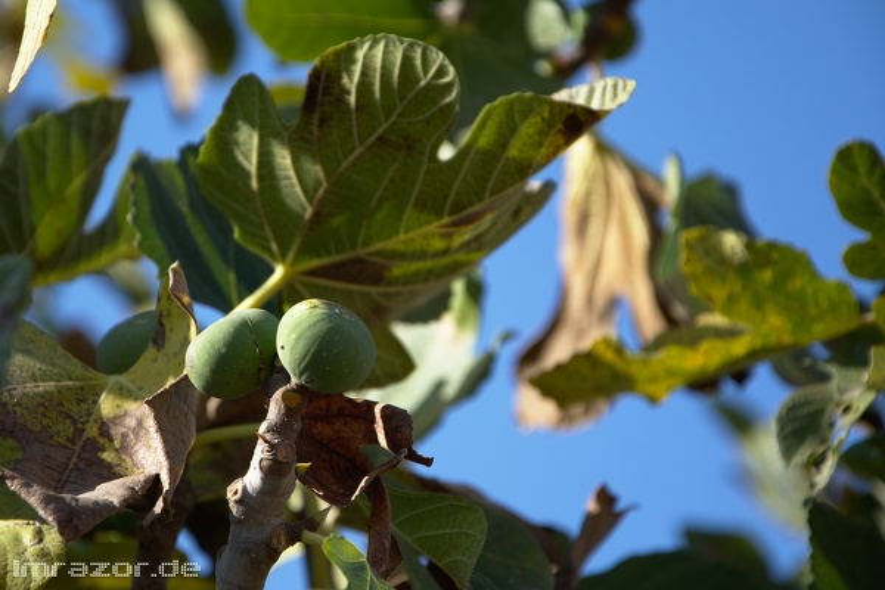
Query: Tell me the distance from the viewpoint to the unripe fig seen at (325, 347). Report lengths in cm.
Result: Around 58.8 cm.
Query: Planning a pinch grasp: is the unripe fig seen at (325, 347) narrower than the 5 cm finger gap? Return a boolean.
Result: True
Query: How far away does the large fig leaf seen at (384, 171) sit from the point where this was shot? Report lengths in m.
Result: Around 0.715 m.
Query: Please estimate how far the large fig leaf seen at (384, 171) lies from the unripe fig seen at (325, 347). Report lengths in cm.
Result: Around 14.3 cm.
